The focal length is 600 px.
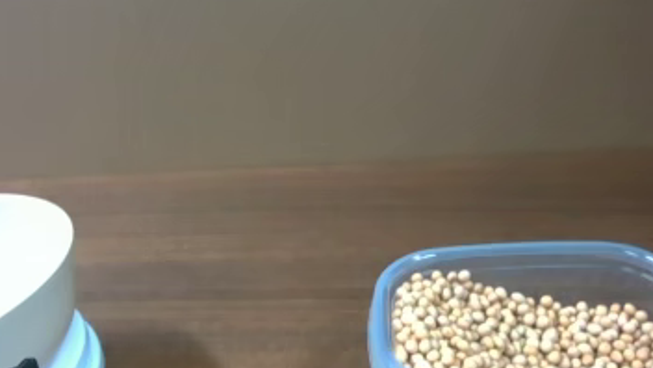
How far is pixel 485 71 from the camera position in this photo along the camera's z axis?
587mm

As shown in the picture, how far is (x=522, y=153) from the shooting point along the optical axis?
621mm

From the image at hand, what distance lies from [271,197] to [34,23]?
0.954 ft

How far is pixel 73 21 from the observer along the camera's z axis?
1.928 feet

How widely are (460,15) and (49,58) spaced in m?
0.409

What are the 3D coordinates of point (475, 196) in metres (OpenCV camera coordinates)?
(0.136, 0.011, 0.546)

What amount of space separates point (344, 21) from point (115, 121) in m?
0.261

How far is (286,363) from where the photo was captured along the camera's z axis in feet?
1.216

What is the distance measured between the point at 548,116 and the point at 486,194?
12.3 cm

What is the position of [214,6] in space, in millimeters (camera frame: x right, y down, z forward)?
(-106, -169, 573)

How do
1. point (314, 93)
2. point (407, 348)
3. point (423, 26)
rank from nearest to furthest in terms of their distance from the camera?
point (407, 348) → point (423, 26) → point (314, 93)

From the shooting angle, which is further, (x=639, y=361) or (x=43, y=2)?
(x=43, y=2)

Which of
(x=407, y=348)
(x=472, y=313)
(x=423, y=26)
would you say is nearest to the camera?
(x=407, y=348)

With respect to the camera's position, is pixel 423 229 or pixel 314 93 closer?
pixel 423 229

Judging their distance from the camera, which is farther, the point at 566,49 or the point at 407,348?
the point at 566,49

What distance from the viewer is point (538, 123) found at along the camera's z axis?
1.993 feet

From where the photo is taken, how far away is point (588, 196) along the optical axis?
1.733 feet

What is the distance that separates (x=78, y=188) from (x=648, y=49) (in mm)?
585

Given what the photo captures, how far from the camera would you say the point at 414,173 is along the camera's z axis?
59.7cm

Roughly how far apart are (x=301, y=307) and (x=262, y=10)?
0.296 meters

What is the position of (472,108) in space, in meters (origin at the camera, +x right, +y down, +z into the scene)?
(0.147, -0.076, 0.604)

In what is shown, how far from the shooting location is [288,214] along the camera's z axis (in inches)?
21.33

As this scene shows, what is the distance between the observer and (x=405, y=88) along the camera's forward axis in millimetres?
598
